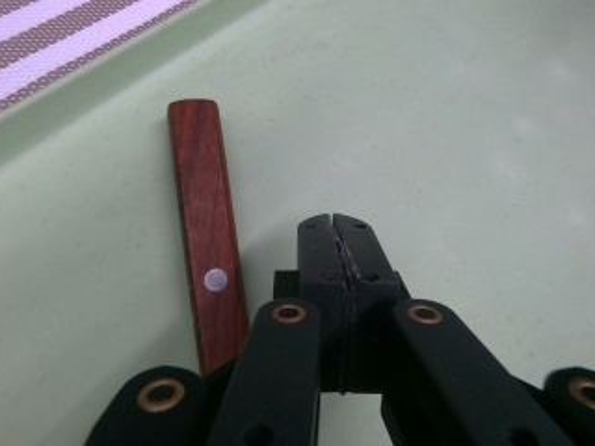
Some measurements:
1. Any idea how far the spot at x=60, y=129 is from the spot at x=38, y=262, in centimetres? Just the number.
4.6
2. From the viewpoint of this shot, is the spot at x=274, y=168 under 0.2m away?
yes
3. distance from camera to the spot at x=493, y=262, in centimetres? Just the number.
13.7
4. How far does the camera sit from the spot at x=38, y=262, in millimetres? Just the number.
113
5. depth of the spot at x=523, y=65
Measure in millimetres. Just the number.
185
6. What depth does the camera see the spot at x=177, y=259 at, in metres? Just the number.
0.120
